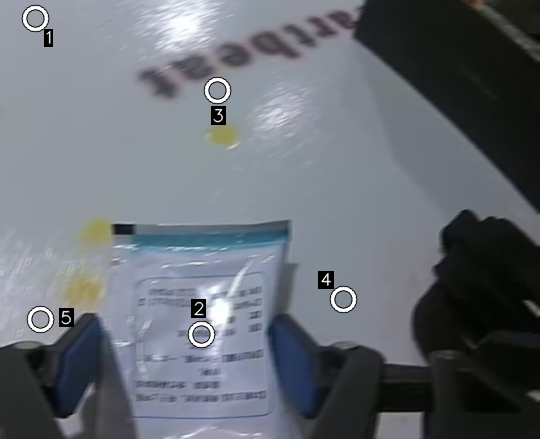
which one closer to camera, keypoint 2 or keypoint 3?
Keypoint 2.
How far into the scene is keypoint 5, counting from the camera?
160 millimetres.
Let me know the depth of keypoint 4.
197 millimetres.
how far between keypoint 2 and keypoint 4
72 millimetres.
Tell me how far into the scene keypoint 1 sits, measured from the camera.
246 millimetres.
